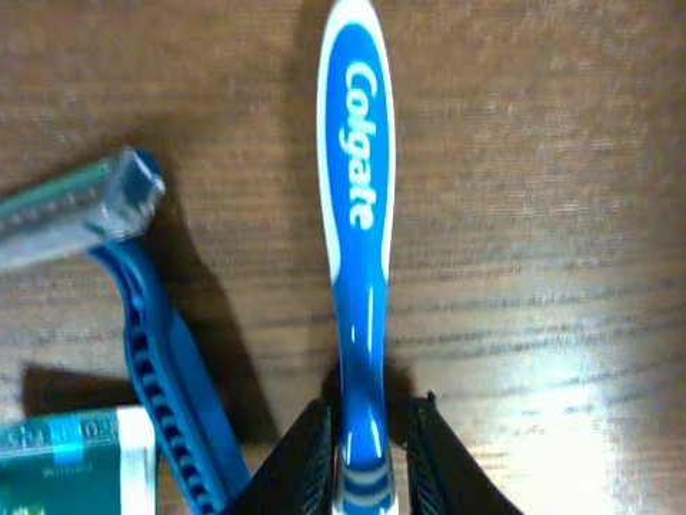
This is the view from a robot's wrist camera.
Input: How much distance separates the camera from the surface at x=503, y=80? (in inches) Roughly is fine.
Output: 3 inches
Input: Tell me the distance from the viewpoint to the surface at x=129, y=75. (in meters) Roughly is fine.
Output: 0.08 meters
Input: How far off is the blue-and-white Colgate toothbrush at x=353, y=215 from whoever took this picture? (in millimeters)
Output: 76 millimeters
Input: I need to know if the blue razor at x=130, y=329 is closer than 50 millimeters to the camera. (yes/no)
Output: no
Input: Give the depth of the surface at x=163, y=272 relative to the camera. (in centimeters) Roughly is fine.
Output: 9 centimeters
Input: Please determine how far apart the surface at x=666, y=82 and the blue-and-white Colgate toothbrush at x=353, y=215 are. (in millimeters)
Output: 69 millimeters
